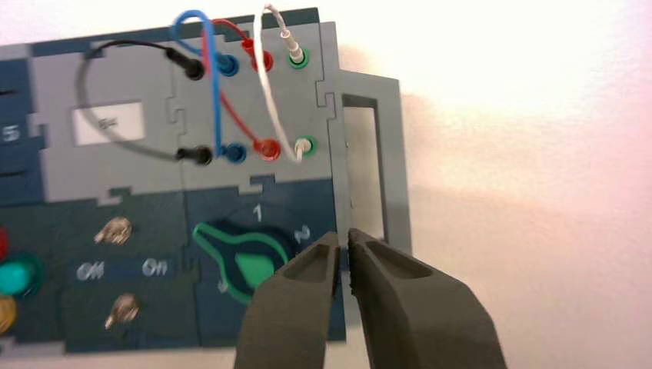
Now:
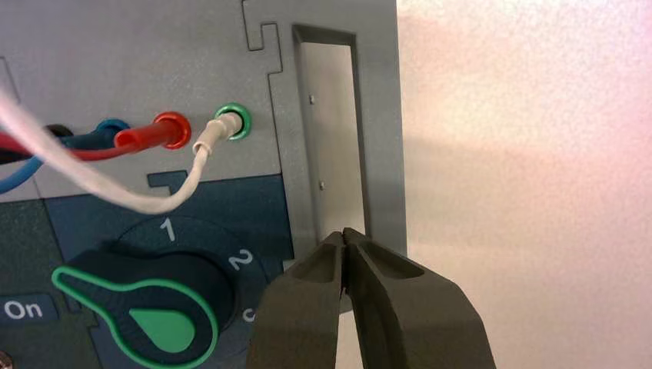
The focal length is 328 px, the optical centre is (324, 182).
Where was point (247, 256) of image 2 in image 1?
[307, 232]
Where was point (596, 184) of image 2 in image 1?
[560, 213]
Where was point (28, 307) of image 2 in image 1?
[158, 266]
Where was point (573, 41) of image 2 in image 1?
[525, 111]
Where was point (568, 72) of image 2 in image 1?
[525, 131]
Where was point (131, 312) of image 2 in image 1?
[236, 256]
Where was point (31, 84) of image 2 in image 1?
[194, 124]
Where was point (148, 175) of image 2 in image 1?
[250, 177]
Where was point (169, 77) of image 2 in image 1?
[271, 120]
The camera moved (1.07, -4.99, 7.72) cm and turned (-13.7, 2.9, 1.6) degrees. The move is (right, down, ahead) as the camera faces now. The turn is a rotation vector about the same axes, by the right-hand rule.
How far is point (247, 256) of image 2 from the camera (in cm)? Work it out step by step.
Same point in image 1: (307, 232)
Lens distortion: small
Without the rotation = (307, 232) rotated by (13.7, -2.9, -1.6) degrees = (291, 154)
Shift in y = 154 - 256 = -102 px
Pixels from centre = 154 - 182 = -28 px
Depth = (focal length * move down - pixels from centre * move ahead) / shift = (328 * (-4.99) - (-28) * 7.72) / (-102) = (-1636.72 - (-216.16)) / (-102) = -1420.56 / (-102) = 13.9 cm
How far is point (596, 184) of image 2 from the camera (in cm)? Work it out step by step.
Same point in image 1: (560, 213)
Lens distortion: small
Without the rotation = (560, 213) rotated by (13.7, -2.9, -1.6) degrees = (537, 128)
Shift in x = 537 - 596 = -59 px
Pixels from centre = 537 - 324 = 213 px
Depth = (focal length * move right - pixels from centre * move ahead) / shift = (328 * 1.07 - 213 * 7.72) / (-59) = (350.96 - 1644.36) / (-59) = -1293.4 / (-59) = 21.9 cm
